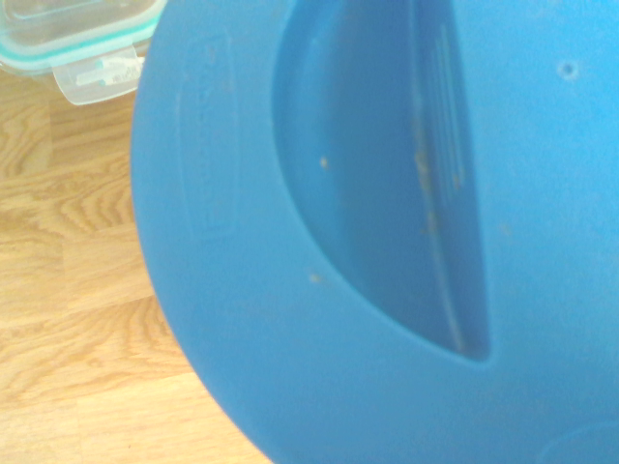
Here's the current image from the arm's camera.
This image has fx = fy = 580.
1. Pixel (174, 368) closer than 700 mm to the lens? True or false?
true
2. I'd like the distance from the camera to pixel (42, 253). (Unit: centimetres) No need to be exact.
37 cm
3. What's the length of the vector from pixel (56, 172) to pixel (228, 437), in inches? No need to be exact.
8 in
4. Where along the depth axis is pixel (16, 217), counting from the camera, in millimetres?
383 mm
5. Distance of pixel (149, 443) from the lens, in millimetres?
341 mm
